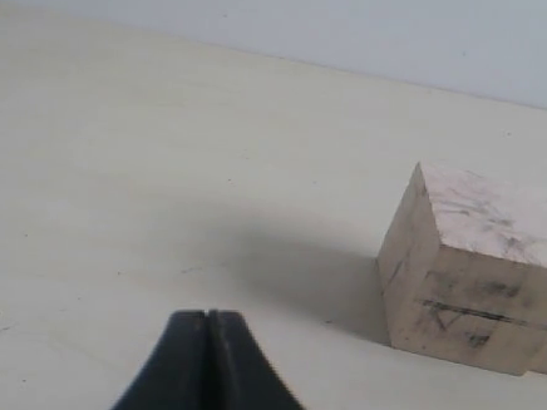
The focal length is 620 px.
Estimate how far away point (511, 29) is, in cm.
61.8
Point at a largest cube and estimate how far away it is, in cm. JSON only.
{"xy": [481, 268], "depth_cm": 30.4}
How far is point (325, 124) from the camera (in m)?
0.557
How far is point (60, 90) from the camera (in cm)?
53.7
